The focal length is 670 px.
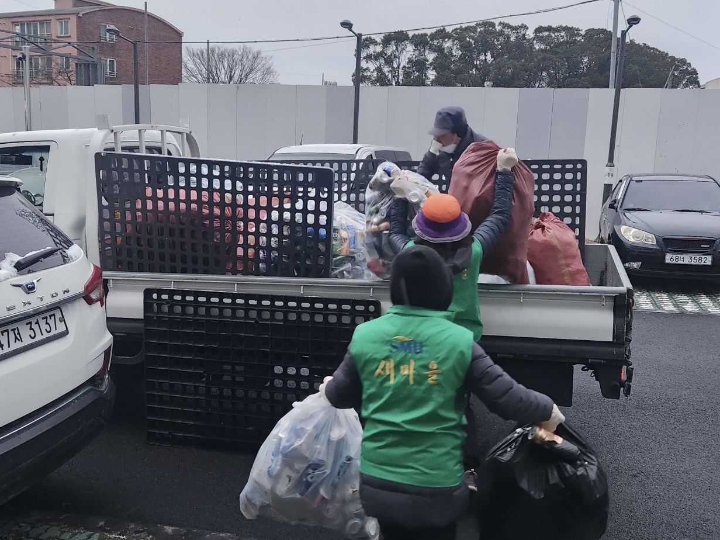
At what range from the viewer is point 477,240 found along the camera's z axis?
10.8 ft

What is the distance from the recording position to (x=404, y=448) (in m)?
2.18

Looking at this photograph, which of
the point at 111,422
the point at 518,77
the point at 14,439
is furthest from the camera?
the point at 518,77

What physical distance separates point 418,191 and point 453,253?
0.74 metres

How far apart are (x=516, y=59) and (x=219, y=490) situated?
107 feet

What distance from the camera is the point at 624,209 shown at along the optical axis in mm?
9940

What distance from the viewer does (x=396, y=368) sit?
7.17 ft

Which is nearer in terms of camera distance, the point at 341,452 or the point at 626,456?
the point at 341,452

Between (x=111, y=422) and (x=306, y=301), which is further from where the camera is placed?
(x=111, y=422)

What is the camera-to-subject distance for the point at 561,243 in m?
3.98

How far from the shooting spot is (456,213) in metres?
2.91

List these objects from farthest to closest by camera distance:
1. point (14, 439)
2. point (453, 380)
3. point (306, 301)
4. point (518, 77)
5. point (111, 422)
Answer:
1. point (518, 77)
2. point (111, 422)
3. point (306, 301)
4. point (14, 439)
5. point (453, 380)

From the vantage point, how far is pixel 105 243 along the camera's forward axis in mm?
4266

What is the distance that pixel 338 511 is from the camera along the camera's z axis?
2.55 meters

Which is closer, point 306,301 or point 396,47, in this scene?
point 306,301

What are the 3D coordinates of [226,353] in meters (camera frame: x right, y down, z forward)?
(-0.79, 0.49, 3.93)

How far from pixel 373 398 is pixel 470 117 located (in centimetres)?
1744

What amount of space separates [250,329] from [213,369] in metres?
0.36

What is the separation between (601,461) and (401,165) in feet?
8.47

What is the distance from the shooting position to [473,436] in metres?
3.34

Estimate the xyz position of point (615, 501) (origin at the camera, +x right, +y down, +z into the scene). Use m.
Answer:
(1.42, 1.28, 3.68)

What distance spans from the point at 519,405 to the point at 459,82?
31.5 metres

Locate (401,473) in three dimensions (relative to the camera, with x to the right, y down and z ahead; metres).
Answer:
(0.13, 0.67, 2.17)
